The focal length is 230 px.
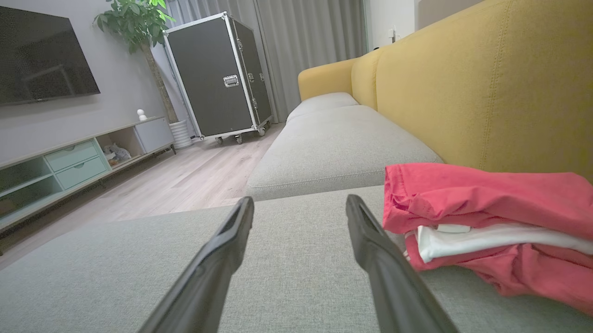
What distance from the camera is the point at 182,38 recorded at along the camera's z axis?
2291mm

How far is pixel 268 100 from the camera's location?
3.413 meters

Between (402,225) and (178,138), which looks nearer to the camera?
(402,225)

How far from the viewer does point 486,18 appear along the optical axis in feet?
1.430

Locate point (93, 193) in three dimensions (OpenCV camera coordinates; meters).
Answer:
(-1.885, 0.080, 2.064)

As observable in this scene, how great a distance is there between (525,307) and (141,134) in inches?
116.96

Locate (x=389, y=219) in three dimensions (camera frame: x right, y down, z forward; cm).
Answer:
(9.2, 3.4, 22.7)

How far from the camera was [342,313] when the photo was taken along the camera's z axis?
0.658 feet

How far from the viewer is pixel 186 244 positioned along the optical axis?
34.7cm

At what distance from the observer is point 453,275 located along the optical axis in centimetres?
21.3

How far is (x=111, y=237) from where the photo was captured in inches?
16.65

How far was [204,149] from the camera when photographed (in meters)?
2.839

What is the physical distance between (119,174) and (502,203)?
3.190 metres

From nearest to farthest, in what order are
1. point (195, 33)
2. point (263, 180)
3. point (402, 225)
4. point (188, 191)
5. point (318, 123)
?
point (402, 225), point (263, 180), point (318, 123), point (188, 191), point (195, 33)

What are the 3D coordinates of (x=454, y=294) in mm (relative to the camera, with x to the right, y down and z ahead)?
(139, 97, 198)

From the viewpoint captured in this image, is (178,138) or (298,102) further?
(298,102)

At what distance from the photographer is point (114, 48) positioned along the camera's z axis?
257.3cm

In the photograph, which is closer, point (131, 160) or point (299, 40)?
point (131, 160)

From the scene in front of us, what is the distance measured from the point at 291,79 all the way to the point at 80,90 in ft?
8.048

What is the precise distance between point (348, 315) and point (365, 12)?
3.694 metres

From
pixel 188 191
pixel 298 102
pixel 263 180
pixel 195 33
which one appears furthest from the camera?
pixel 298 102

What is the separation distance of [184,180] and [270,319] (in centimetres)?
191.1

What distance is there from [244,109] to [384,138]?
2.140 metres
